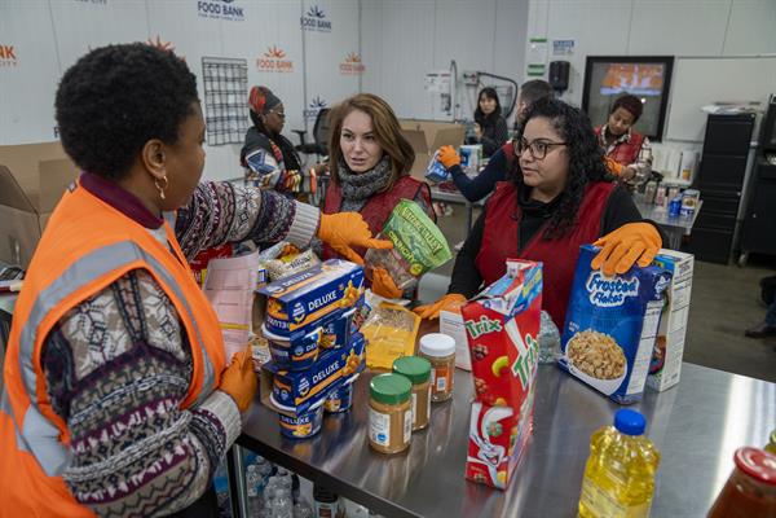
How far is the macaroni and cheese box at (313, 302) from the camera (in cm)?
96.7
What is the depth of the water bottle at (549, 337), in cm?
134.9
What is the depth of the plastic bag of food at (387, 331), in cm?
140.5
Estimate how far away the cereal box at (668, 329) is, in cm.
116.1
